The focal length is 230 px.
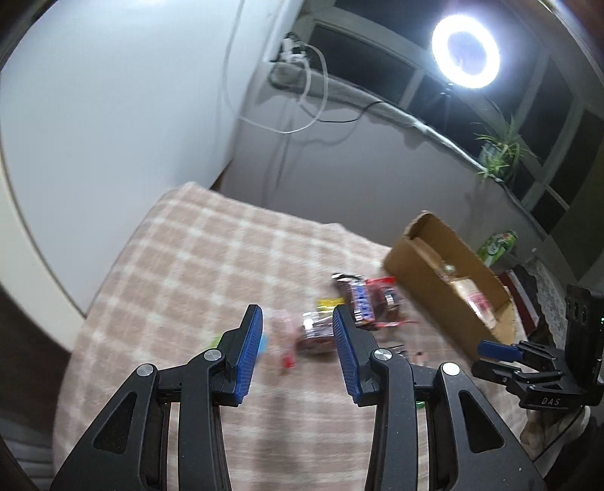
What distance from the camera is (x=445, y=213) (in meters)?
0.746

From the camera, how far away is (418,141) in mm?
584

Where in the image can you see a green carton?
(498, 246)

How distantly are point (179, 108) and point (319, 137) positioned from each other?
45.9cm

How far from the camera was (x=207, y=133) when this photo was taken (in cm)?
37.5

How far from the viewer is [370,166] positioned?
0.661 m

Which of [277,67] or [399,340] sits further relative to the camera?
[277,67]

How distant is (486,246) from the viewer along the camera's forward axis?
2.670ft

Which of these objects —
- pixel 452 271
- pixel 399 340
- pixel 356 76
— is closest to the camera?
pixel 399 340

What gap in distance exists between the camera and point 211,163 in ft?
1.553

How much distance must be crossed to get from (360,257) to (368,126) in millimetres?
457

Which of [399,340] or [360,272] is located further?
[360,272]

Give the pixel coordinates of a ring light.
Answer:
(466, 53)

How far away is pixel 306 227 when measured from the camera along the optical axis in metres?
0.325

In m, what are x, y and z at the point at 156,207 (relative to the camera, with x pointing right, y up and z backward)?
(-0.183, 0.057, -0.258)

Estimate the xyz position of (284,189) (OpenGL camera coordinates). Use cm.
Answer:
(-4.3, 20.2, -74.0)

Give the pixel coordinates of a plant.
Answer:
(498, 151)

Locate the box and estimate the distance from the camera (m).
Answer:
(427,276), 0.270 m

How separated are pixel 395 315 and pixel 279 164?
58.6 cm

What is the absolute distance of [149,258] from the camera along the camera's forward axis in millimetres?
209

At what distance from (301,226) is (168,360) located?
0.779ft
